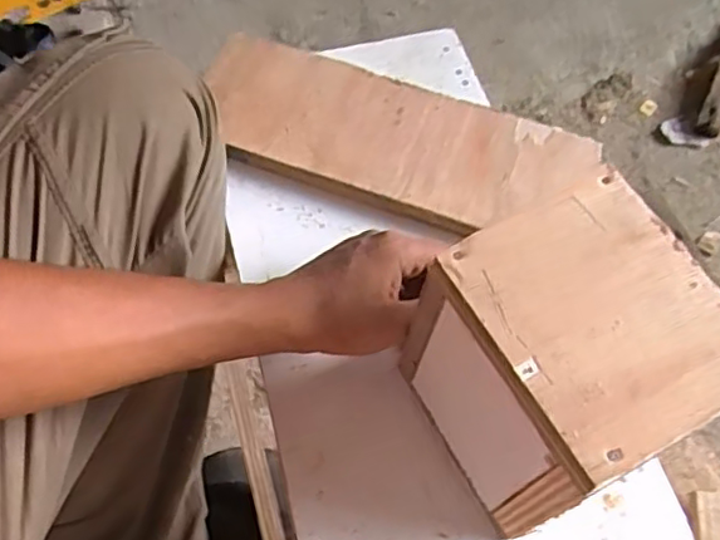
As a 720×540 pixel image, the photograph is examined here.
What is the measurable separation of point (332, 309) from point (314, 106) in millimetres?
195

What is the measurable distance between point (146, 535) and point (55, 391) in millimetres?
239

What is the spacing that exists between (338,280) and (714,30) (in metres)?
0.775

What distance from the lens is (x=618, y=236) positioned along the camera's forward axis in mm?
347

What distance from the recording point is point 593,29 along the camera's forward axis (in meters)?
0.945

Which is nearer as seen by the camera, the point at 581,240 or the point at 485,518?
the point at 581,240

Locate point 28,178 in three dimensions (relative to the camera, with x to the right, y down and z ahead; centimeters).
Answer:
(-16.8, -4.6, 36.7)

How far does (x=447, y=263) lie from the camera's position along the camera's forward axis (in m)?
0.333

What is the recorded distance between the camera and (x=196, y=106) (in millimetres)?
403

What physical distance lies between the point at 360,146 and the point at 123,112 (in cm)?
19.9

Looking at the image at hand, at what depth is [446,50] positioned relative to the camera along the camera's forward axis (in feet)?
1.998

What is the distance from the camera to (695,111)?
93.6cm

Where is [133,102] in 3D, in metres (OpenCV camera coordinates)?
(-0.116, -0.086, 0.373)

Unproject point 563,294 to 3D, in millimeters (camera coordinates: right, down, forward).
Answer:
(90, 11, 331)

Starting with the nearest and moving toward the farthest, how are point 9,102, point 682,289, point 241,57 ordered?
point 682,289 < point 9,102 < point 241,57

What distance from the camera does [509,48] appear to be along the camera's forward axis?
0.927 m

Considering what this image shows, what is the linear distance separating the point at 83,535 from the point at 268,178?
0.278 meters

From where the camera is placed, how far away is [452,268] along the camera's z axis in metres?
0.331

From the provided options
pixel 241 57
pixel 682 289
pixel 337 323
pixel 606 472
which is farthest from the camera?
pixel 241 57

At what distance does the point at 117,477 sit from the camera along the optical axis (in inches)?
18.97

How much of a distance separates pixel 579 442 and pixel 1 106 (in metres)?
0.320

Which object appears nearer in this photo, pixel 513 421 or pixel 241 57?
pixel 513 421

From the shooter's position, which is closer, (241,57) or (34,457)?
(34,457)
